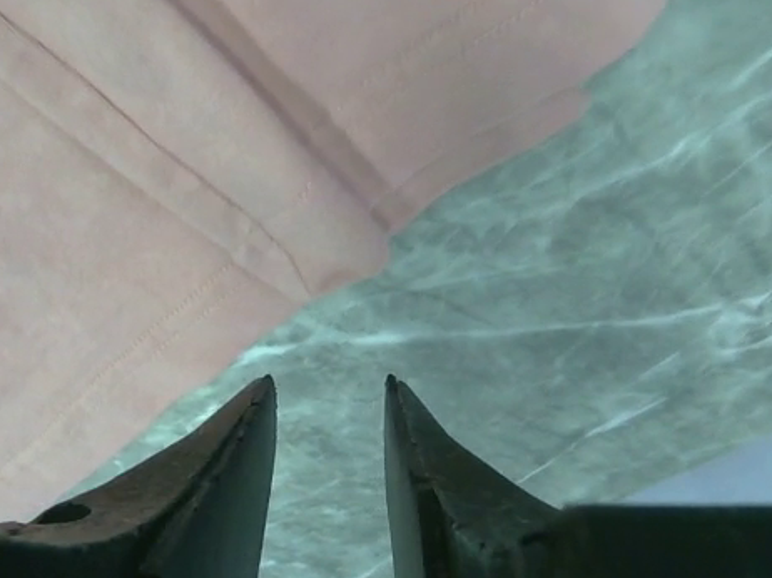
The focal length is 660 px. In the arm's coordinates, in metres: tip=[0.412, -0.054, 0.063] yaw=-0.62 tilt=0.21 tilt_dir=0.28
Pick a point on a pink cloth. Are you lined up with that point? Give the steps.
Pink cloth: pixel (106, 139)
Spot straight below the gripper: (313, 284)
Offset right in the image ≈ -0.046 m
Offset up in the image ≈ 0.045 m
Image right, in the arm's axes = (cos(yaw), sin(yaw)) = (cos(-0.62), sin(-0.62)) = (0.814, -0.581)
Image up, in the arm's axes = (-sin(yaw), cos(yaw)) = (0.581, 0.814)
Move = offset right × image right + offset up × image up = -0.046 × (0.814, -0.581) + 0.045 × (0.581, 0.814) = (-0.011, 0.063) m
Goal = tip + move = (0.412, -0.054) + (-0.011, 0.063) = (0.401, 0.009) m
Distance to move = √((-0.011)² + 0.063²) = 0.064 m
Lined up (within 0.02 m)? 0.064 ≥ 0.02, so no
